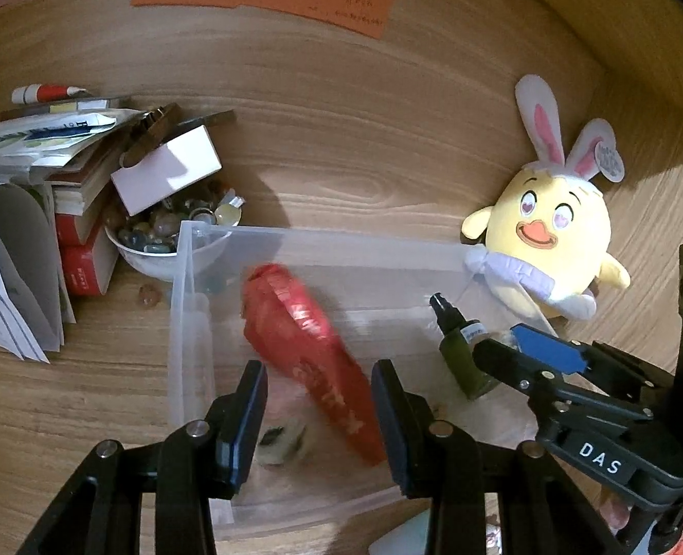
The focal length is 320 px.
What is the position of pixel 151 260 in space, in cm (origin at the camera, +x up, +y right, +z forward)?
(1.2, -12.5, 18.2)

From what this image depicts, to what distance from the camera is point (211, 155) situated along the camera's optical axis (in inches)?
7.25

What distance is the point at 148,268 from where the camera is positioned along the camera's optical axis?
190mm

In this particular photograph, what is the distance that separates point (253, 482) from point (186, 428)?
0.107 m

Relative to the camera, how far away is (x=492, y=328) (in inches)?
10.39

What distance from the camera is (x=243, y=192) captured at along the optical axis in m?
0.282

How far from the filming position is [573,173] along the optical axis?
27.3 centimetres

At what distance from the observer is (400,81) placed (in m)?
0.250

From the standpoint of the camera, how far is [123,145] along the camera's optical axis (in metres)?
0.169

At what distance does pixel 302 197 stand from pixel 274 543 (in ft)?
0.946

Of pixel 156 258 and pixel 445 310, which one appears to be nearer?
pixel 156 258

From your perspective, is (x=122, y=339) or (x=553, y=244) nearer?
(x=122, y=339)

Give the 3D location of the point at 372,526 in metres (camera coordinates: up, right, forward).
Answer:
(-0.144, 0.021, 0.141)

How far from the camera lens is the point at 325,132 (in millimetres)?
267

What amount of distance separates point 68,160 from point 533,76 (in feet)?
1.345

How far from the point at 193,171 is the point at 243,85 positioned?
9.5 cm

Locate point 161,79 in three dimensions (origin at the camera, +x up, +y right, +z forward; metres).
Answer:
(0.162, -0.140, 0.186)

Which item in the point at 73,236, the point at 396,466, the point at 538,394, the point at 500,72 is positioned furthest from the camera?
the point at 500,72

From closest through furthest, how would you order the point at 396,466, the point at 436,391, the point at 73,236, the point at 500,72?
the point at 396,466 → the point at 73,236 → the point at 436,391 → the point at 500,72

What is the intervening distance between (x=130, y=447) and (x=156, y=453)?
0.114 meters

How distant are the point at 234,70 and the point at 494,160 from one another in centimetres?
30.4

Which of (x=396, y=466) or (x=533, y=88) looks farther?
(x=533, y=88)

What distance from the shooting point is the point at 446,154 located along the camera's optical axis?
317 millimetres
